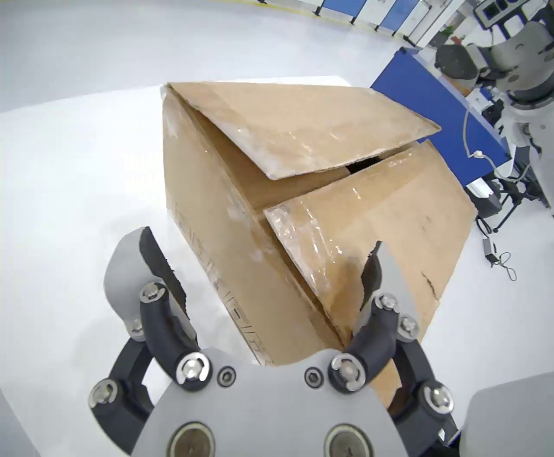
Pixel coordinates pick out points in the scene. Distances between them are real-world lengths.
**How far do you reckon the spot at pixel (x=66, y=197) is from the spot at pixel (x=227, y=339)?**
24.3 cm.

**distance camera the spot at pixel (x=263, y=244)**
12.2 cm.

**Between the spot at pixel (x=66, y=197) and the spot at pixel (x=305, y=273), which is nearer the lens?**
The spot at pixel (x=305, y=273).

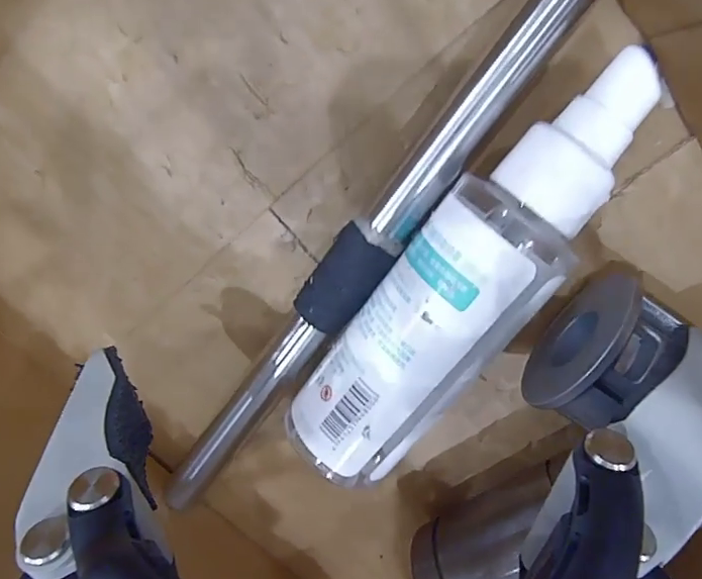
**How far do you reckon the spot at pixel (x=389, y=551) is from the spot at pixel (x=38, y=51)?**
21.6 cm.

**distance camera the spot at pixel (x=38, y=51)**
14.6 cm.

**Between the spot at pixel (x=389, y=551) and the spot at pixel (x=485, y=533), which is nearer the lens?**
The spot at pixel (x=485, y=533).

